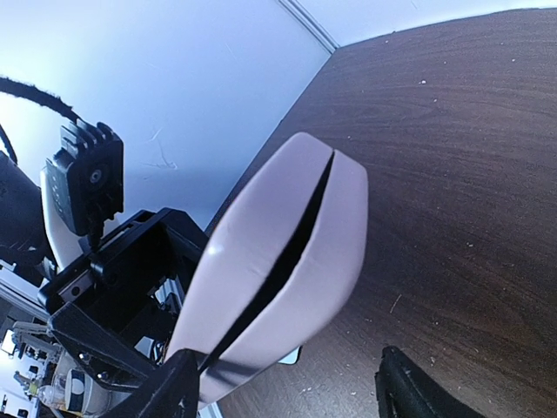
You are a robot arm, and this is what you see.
<question>Which is nearer to the camera, would you say: the spot at [278, 208] or the spot at [412, 333]? Reply in plain English.</question>
<answer>Of the spot at [278, 208] and the spot at [412, 333], the camera is closer to the spot at [278, 208].</answer>
<question>Which is nearer to the camera, would you say: the spot at [83, 330] or the spot at [137, 251]? Reply in plain English.</question>
<answer>Of the spot at [83, 330] and the spot at [137, 251], the camera is closer to the spot at [83, 330].</answer>
<question>Which is nearer to the camera, would you say: the spot at [466, 208] or the spot at [325, 171]? Reply in plain English.</question>
<answer>Of the spot at [466, 208] and the spot at [325, 171], the camera is closer to the spot at [325, 171].</answer>
<question>is the spot at [522, 144] closer than 10 centimeters to the camera
True or false?</question>
<answer>False.</answer>
<question>In three-dimensional space, how far apart are the spot at [325, 171] and the spot at [522, 144]? Reply in plain English.</question>
<answer>The estimated distance from the spot at [522, 144] to the spot at [325, 171] is 24.7 centimeters.</answer>
<question>How far is it from the spot at [137, 251] over to the spot at [412, 333]? Reply in plain English.</question>
<answer>The straight-line distance between the spot at [137, 251] and the spot at [412, 333] is 21.6 centimeters.</answer>
<question>Distance between the spot at [278, 208] and the spot at [83, 330] please
Reply in plain English.</question>
<answer>A string stretched from the spot at [278, 208] to the spot at [83, 330] would measure 11.6 centimeters.</answer>
